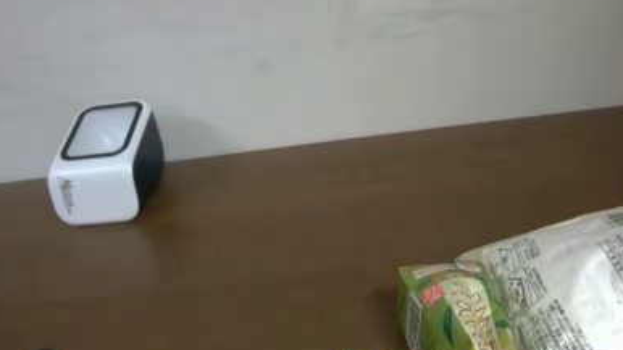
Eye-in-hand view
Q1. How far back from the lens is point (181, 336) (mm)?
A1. roughly 368mm

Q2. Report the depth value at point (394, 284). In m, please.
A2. roughly 0.382m

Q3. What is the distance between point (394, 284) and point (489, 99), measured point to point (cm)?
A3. roughly 32.2cm

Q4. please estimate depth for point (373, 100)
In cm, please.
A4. roughly 61.9cm

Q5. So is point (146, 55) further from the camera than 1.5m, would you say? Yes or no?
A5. no

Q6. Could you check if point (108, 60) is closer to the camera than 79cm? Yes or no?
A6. yes

